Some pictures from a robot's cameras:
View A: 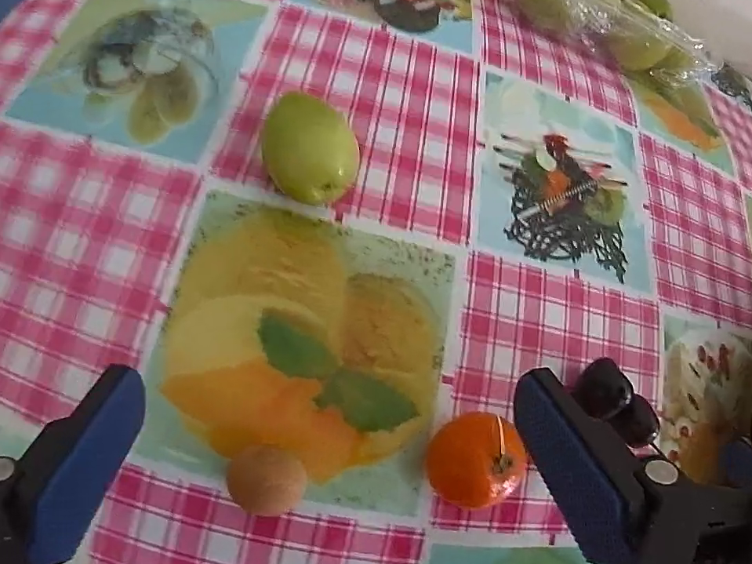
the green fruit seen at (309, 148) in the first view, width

Roughly 4.3 centimeters.

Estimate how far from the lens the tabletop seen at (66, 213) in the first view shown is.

Roughly 19.2 centimeters.

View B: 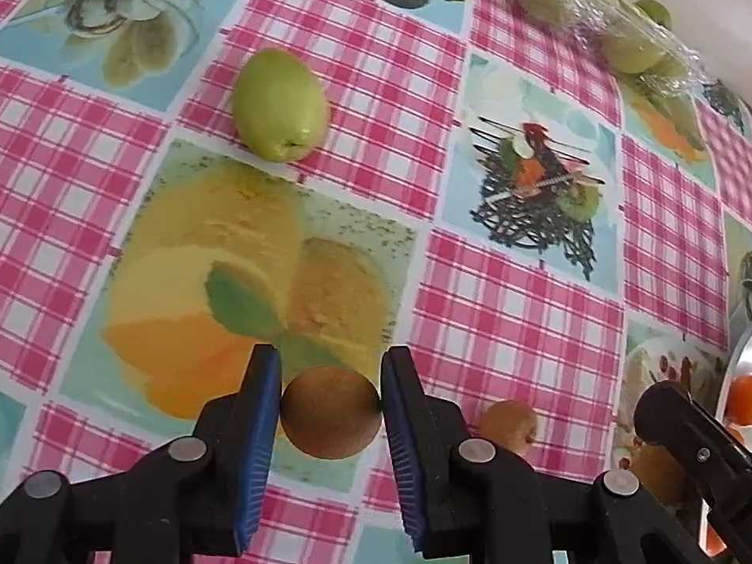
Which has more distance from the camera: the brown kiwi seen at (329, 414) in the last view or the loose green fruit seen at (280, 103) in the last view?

The loose green fruit.

